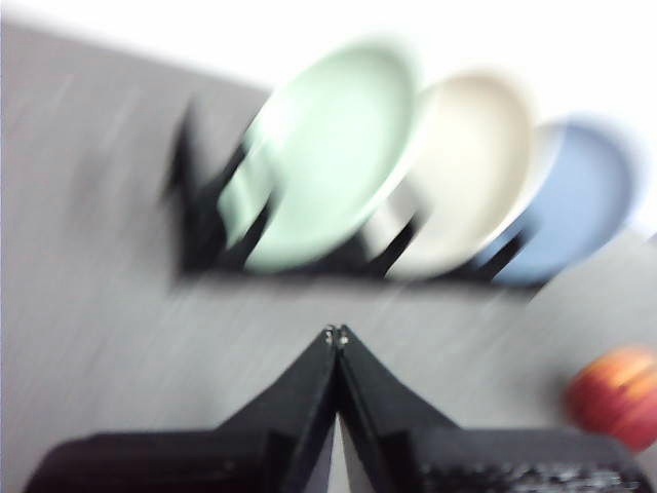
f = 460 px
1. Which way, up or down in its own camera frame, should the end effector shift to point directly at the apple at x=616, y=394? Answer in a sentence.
Go down.
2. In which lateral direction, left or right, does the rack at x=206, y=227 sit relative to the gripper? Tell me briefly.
Left, that's it.
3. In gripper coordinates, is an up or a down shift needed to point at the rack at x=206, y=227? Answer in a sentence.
In gripper coordinates, the vertical direction toward the rack at x=206, y=227 is down.
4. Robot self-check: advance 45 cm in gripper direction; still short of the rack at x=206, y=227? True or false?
false
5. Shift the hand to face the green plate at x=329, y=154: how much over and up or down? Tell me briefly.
About 0.6 cm to the left and 1.0 cm up.
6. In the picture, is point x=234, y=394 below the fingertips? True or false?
True.
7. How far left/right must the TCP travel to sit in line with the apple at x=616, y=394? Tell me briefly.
Best guess: 21.5 cm to the right.
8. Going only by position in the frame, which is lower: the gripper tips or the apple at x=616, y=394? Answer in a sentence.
In the frame, the apple at x=616, y=394 appears lower than the gripper tips.
